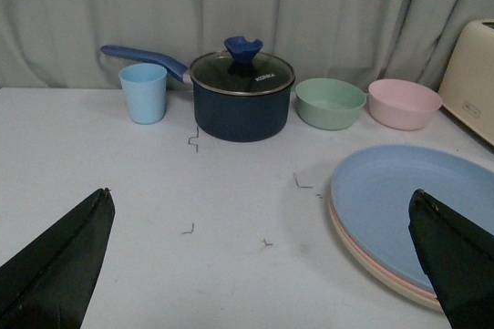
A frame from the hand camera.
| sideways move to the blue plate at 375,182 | Right by 19 cm |
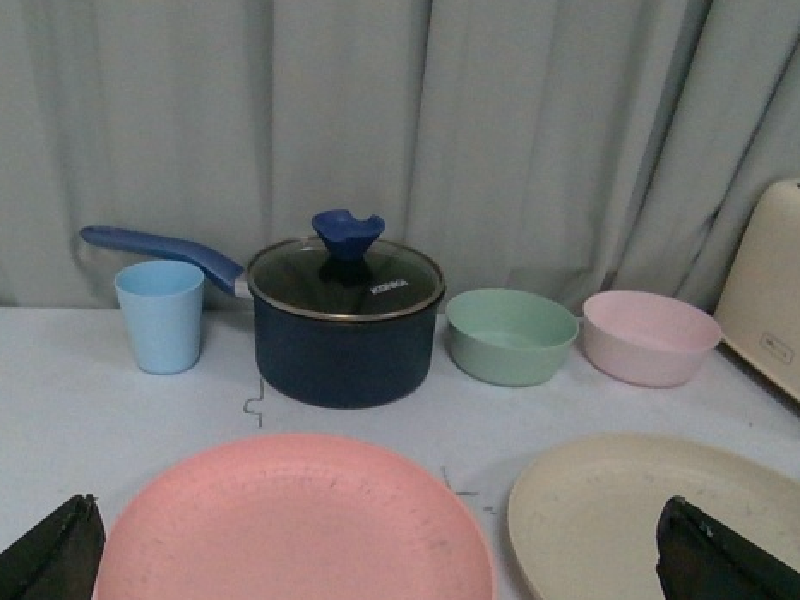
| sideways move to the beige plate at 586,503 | Right by 19 cm |
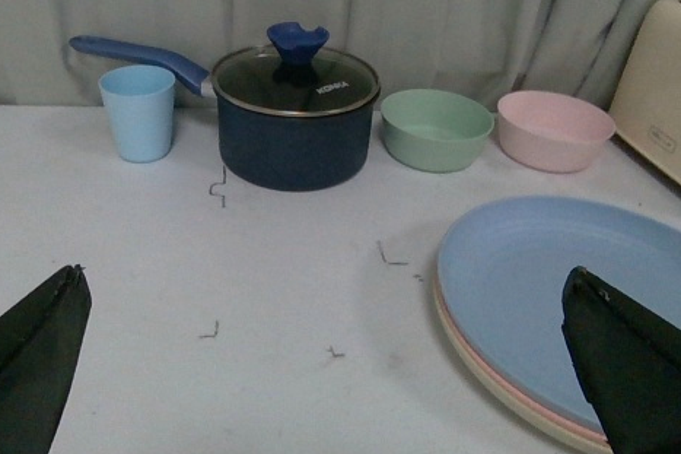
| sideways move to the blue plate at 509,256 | Right by 19 cm |
